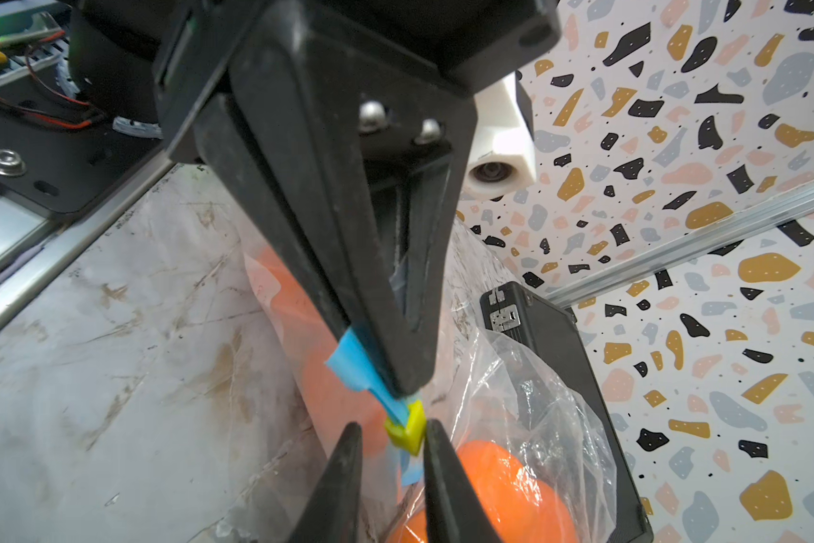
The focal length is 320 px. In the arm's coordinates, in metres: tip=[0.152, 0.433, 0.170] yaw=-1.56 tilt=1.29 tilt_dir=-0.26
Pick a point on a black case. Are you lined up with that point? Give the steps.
Black case: at (520, 315)
Where the gripper would land if lowered straight down: (212, 491)
Offset right in the picture ≈ 0.304 m
Offset up in the picture ≈ 0.204 m
Picture right, in the arm's axes = (cos(yaw), sin(yaw)) = (cos(-1.56), sin(-1.56)) = (0.011, -1.000)
Picture up, in the arm's axes = (-sin(yaw), cos(yaw)) = (1.000, 0.011)
Move = offset right × picture right + offset up × picture up = 0.304 × (0.011, -1.000) + 0.204 × (1.000, 0.011) = (0.207, -0.302) m
Target = tip + move = (0.152, 0.433) + (0.207, -0.302) = (0.359, 0.131) m
Length of the move = √(0.207² + (-0.302)²) = 0.366 m
Lined up (within 0.02 m)? 0.366 ≥ 0.02, so no
